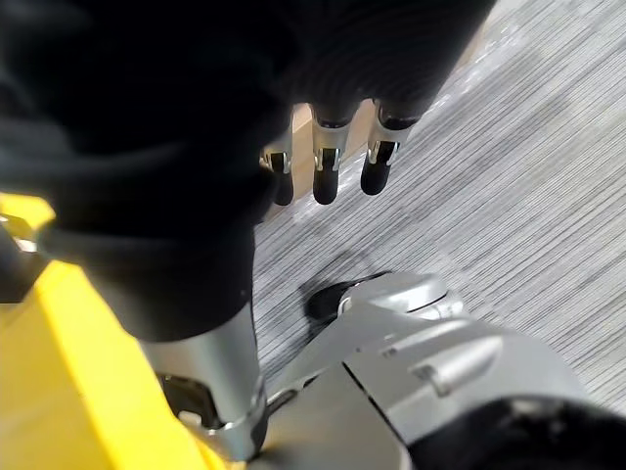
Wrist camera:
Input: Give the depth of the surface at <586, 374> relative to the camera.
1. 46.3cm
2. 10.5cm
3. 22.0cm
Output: 1. 46.3cm
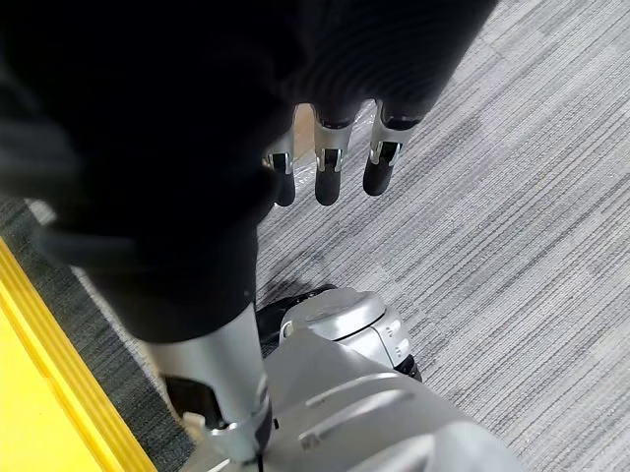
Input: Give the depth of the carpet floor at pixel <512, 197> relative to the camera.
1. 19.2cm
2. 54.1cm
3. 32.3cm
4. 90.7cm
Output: 2. 54.1cm
